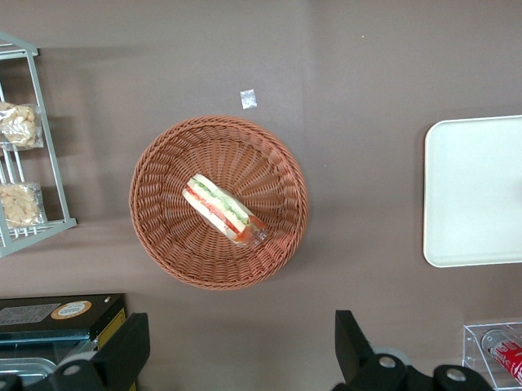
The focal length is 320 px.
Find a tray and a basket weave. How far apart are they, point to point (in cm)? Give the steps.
Tray: pixel (474, 155), depth ≈ 54.7 cm
Basket weave: pixel (229, 150), depth ≈ 54.5 cm
Gap across the image ≈ 42.5 cm
Depth gap = 54.7 - 54.5 = 0.2 cm
Distance = √(gap across the image² + depth gap²) = √(42.5² + 0.2²) = 42.5 cm
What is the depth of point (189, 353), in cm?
63.1
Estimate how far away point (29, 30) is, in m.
0.533
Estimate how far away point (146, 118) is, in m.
0.554
